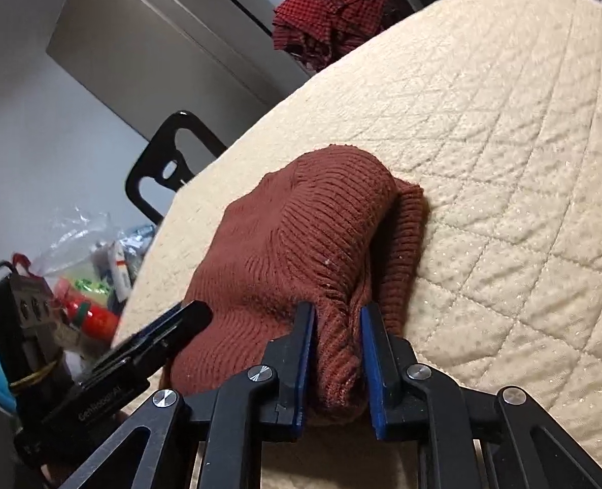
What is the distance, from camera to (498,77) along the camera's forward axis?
0.161 meters

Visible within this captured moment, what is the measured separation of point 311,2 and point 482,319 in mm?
1061

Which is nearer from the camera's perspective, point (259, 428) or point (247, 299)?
point (259, 428)

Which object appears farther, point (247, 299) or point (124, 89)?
point (124, 89)

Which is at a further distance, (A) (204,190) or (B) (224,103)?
(B) (224,103)

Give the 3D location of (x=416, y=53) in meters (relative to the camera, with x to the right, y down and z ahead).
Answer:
(0.119, -0.205, 0.271)

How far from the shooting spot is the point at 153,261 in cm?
60.2

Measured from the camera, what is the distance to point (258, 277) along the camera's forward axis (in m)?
0.138

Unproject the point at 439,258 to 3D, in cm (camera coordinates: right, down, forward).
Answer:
(6.3, 0.7, 13.2)

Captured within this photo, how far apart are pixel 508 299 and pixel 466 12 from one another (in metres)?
0.336

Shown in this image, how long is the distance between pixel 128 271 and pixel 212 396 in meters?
0.691

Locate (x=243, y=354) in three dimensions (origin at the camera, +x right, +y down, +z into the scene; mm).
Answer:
(-25, 46, 125)

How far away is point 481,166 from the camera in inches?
5.52

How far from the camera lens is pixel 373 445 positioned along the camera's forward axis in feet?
0.347

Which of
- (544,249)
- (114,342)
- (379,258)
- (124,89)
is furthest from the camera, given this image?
(124,89)

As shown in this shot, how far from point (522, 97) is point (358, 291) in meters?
0.153

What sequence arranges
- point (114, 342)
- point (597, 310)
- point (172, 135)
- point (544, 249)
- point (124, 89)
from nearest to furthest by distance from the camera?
point (597, 310) < point (544, 249) < point (114, 342) < point (172, 135) < point (124, 89)

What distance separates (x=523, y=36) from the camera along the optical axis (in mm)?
157

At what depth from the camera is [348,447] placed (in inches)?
4.42

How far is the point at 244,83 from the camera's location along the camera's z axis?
1006mm

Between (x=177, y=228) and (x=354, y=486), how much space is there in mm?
563

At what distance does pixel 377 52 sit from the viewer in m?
0.354

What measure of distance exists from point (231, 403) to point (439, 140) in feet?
0.597
